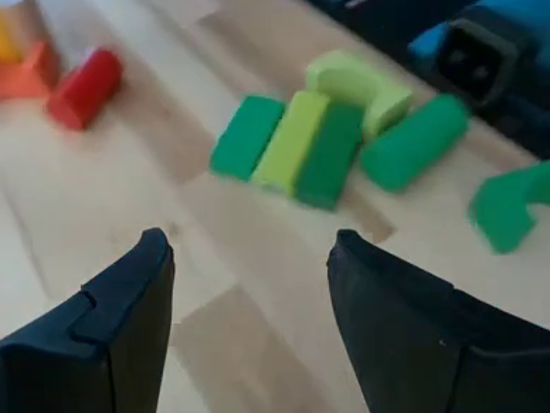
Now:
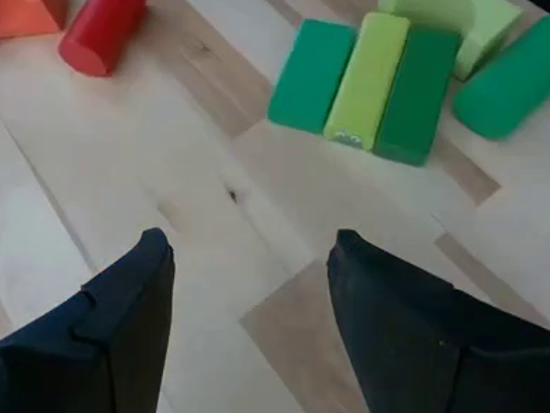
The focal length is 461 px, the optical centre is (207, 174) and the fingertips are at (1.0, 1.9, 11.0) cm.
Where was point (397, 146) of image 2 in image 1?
[312, 194]
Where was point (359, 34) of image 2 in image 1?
[288, 107]
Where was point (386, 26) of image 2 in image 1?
[310, 101]
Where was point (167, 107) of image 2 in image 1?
[129, 157]
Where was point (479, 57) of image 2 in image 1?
[378, 126]
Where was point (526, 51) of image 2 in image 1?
[416, 123]
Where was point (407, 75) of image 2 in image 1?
[324, 139]
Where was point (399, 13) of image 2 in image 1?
[321, 91]
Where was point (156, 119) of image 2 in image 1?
[118, 167]
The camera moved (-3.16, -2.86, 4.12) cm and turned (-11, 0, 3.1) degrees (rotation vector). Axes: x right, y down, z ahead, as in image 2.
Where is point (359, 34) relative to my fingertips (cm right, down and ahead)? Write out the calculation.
In image 1: (288, 107)
Lens distortion: small
Without the rotation = (288, 107) rotated by (11, 0, -3.1) degrees = (286, 8)
Parallax in x = 286 - 359 = -73 px
Pixels from centre = 286 - 207 = 79 px
Depth = (focal length × move right - pixels from centre × move ahead) / parallax = (461 × (-3.16) - 79 × 4.12) / (-73) = (-1456.76 - 325.48) / (-73) = -1782.24 / (-73) = 24.4 cm
Right of the camera = (x - centre x) × depth / focal length = (359 - 207) × 24.4 / 461 = 8.0 cm
Down from the camera = (y - centre y) × depth / focal length = (34 - 174) × 24.4 / 461 = -7.4 cm
Offset = (right, down, depth) - fingertips = (8.0, -7.4, 24.4) - (1.0, 1.9, 11.0) = (7.0, -9.3, 13.4) cm
Between the fingers? no
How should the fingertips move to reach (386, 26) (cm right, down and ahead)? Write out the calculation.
In image 1: (310, 101)
Lens distortion: small
Without the rotation = (310, 101) rotated by (11, 0, -3.1) degrees = (309, 0)
Parallax in x = 309 - 386 = -77 px
Pixels from centre = 309 - 207 = 102 px
Depth = (focal length × move right - pixels from centre × move ahead) / parallax = (461 × (-3.16) - 102 × 4.12) / (-77) = (-1456.76 - 420.24) / (-77) = -1877 / (-77) = 24.4 cm
Right of the camera = (x - centre x) × depth / focal length = (386 - 207) × 24.4 / 461 = 9.5 cm
Down from the camera = (y - centre y) × depth / focal length = (26 - 174) × 24.4 / 461 = -7.8 cm
Offset = (right, down, depth) - fingertips = (9.5, -7.8, 24.4) - (1.0, 1.9, 11.0) = (8.5, -9.7, 13.4) cm
Between the fingers? no
